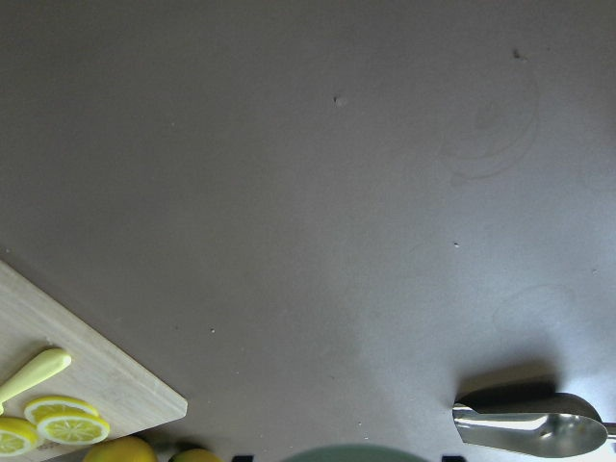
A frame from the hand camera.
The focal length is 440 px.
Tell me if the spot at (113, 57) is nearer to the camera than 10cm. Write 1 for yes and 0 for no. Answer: 0
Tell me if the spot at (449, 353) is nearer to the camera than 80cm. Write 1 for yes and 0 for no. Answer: 1
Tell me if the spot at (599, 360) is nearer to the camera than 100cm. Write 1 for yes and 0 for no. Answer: 1
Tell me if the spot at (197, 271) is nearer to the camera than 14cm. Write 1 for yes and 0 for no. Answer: 0
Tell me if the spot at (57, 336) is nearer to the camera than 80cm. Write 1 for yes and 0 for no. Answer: 1
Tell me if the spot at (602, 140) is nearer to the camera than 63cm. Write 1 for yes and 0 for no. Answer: 1
